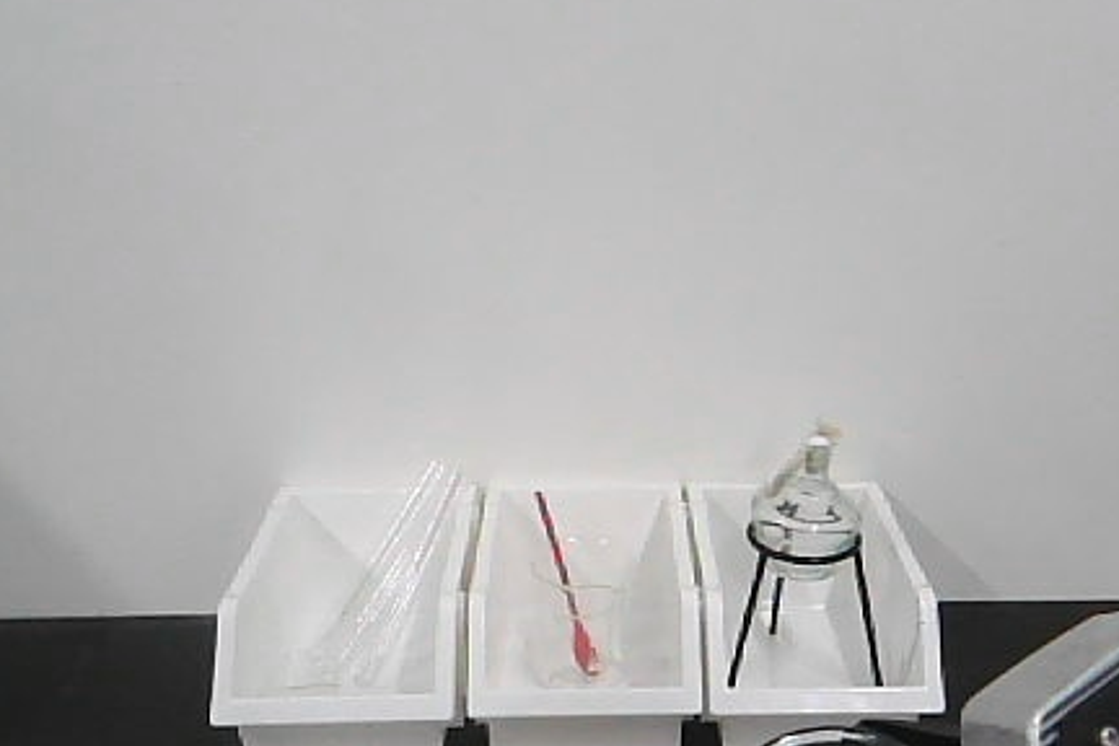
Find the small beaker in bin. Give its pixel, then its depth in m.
(604, 612), 0.993 m
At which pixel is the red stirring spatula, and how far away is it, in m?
(589, 659), 0.960 m
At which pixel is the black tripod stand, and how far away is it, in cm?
(858, 545), 96.4 cm
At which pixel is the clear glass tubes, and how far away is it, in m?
(376, 654), 0.966 m
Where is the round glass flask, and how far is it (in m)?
(806, 524), 0.915 m
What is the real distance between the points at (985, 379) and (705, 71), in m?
0.317
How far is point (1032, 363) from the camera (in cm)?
98.7
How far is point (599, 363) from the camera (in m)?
0.975
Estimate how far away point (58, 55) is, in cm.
87.6
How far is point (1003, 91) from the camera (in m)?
0.909
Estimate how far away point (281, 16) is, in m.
0.872
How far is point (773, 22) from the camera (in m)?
0.879
